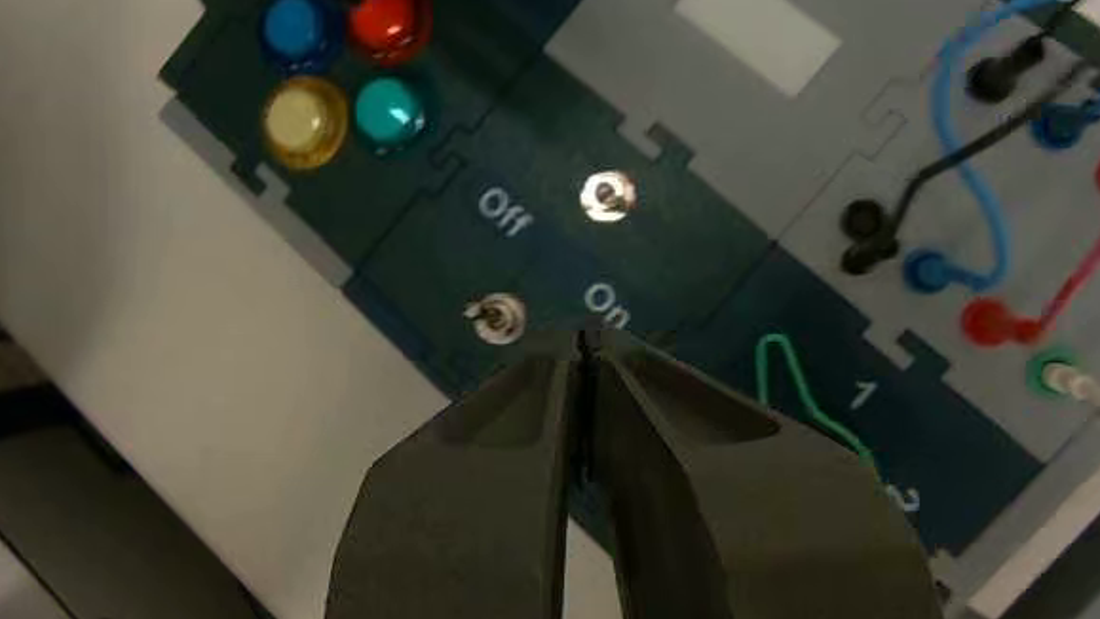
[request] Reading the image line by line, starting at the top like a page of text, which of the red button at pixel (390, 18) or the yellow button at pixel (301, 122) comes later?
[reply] the yellow button
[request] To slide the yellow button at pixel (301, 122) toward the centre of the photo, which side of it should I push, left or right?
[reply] left
